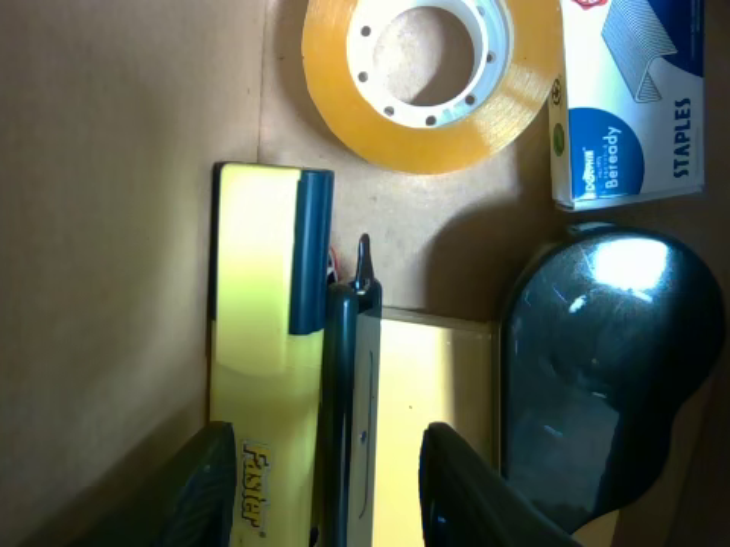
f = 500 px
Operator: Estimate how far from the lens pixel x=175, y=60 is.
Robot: 8.3 cm
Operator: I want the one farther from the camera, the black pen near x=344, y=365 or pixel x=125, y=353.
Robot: The black pen near x=344, y=365
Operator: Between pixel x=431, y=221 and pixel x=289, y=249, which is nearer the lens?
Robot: Pixel x=289, y=249
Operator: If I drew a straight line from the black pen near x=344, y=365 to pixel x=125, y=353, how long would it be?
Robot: 4.9 cm
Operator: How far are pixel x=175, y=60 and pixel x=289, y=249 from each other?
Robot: 3.9 cm
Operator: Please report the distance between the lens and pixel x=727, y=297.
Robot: 13.4 cm
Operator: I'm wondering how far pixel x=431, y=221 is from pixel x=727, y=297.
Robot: 7.8 cm
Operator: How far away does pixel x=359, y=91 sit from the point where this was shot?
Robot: 11.2 cm
